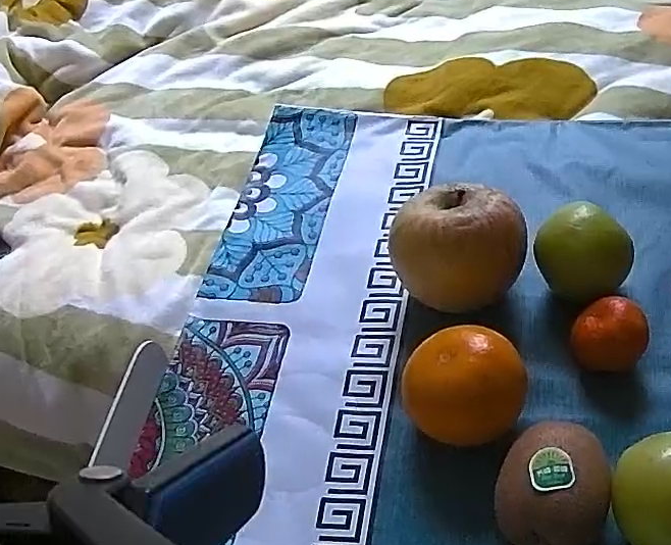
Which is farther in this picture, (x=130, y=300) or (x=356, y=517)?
(x=130, y=300)

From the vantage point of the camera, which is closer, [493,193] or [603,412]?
[603,412]

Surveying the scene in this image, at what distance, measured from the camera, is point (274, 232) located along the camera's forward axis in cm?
49.2

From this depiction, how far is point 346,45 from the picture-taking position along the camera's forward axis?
104.5cm

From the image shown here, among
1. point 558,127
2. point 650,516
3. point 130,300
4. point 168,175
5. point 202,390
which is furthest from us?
point 168,175

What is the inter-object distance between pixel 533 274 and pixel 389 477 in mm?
151

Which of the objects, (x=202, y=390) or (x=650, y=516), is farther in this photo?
(x=202, y=390)

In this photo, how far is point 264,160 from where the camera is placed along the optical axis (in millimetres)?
546

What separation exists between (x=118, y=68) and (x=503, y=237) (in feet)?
2.953

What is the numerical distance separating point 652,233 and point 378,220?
0.562 ft

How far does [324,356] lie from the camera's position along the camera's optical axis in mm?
414

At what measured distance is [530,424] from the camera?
359 mm

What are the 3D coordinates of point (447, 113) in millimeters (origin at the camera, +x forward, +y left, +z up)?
(889, -130, 189)

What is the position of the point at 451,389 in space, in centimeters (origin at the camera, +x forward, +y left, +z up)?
(33.8, -5.1, -5.3)

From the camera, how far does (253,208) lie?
510 mm

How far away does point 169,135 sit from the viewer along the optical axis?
97.7 cm

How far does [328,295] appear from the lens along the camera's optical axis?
0.446 metres

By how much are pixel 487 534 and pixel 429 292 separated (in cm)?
13.0

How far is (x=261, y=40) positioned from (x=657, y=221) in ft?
2.546

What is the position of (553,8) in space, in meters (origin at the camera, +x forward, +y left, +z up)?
(1.002, -0.297, 0.376)

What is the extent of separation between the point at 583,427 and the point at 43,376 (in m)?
0.577

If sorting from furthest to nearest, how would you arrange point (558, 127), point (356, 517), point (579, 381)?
point (558, 127) → point (579, 381) → point (356, 517)

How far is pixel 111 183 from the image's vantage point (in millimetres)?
921
